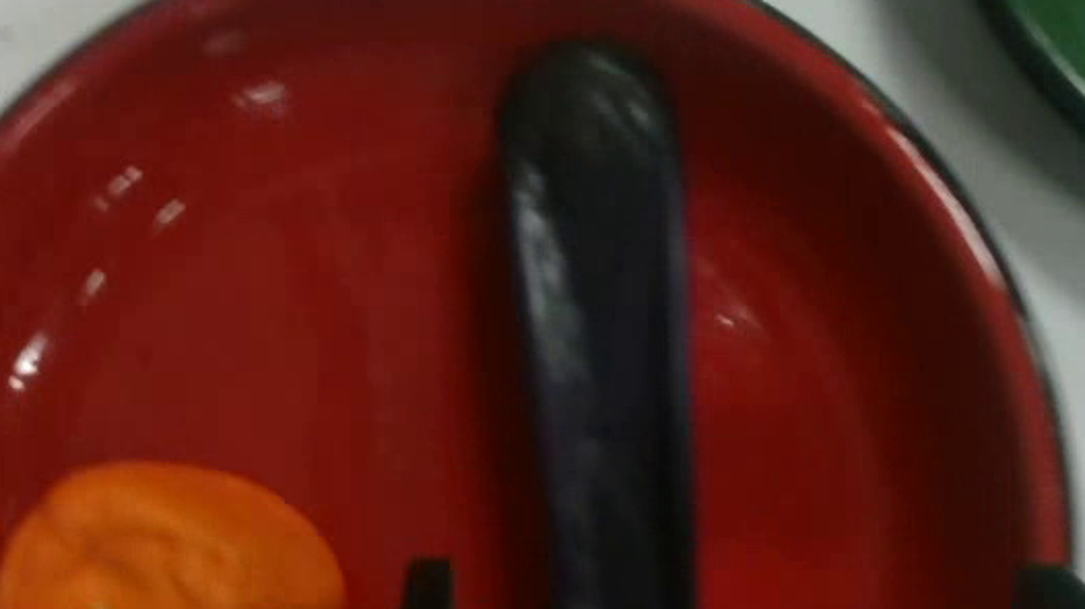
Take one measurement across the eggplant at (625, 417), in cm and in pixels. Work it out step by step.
True size ≈ 3.2 cm
Endpoints: (535, 425), (690, 412)
Size in the image = √((690 − 535)² + (425 − 412)²) = 156 px
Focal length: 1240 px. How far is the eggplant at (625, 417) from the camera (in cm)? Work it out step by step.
Distance = focal length × true size ÷ size in the image = 1240 × 3.2 ÷ 156 = 25.4 cm
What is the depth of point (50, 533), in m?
0.25
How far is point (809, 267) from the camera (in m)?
0.28
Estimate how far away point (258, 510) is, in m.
0.26
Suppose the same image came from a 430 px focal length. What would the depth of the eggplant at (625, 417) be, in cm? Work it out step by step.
Distance = focal length × true size ÷ size in the image = 430 × 3.2 ÷ 156 = 8.8 cm
